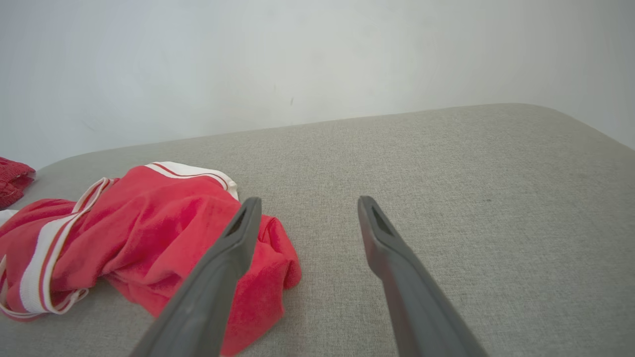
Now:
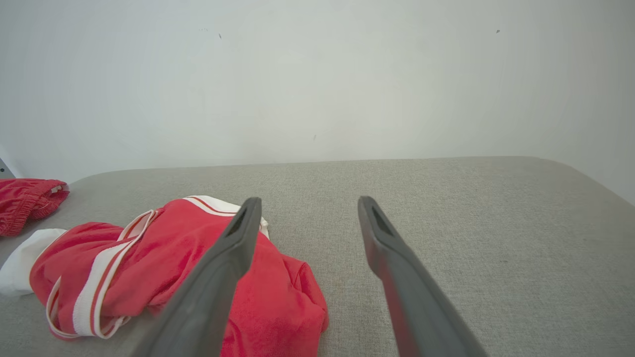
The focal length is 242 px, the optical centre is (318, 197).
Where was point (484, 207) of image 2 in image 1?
[467, 151]
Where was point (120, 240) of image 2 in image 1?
[72, 213]
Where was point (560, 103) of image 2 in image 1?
[544, 46]
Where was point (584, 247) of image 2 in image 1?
[571, 181]
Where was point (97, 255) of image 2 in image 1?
[42, 227]
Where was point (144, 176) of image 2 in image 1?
[108, 155]
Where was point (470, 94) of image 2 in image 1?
[450, 42]
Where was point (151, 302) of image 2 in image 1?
[103, 271]
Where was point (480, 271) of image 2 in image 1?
[462, 212]
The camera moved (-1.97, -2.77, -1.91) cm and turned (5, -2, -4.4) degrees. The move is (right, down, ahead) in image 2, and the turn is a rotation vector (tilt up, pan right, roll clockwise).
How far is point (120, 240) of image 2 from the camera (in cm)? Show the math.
Same point in image 1: (72, 213)
Lens distortion: too large to triangulate
Depth ≈ 24.2 cm
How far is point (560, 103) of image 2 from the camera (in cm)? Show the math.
Same point in image 1: (544, 46)
Lens distortion: too large to triangulate
Depth ≈ 47.0 cm
